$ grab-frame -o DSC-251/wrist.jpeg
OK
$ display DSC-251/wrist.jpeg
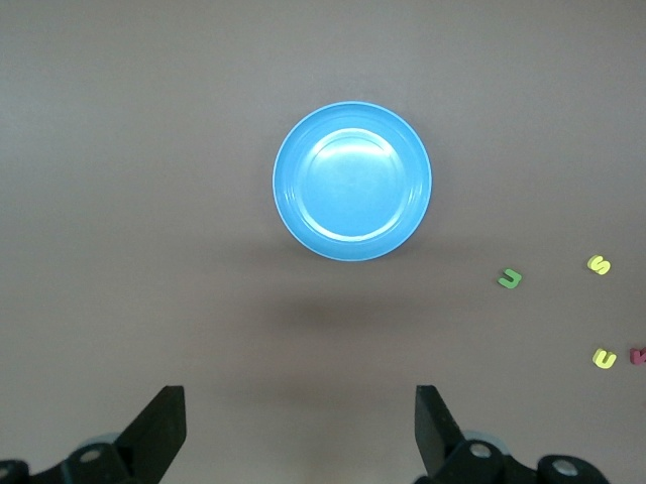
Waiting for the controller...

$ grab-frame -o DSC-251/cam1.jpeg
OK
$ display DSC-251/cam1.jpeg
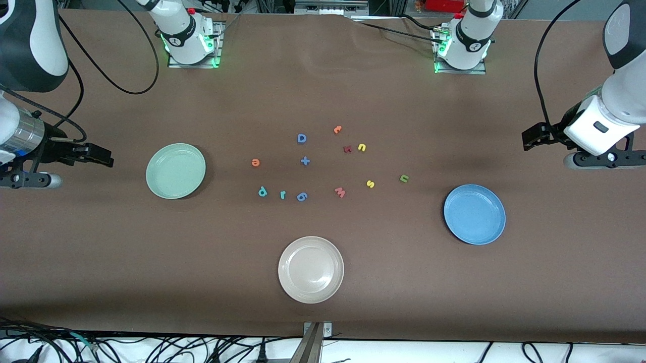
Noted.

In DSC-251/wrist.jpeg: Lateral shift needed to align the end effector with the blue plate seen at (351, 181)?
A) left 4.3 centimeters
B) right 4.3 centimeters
B
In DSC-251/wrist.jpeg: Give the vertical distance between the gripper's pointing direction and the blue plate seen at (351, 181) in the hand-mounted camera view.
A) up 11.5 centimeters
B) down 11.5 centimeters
A
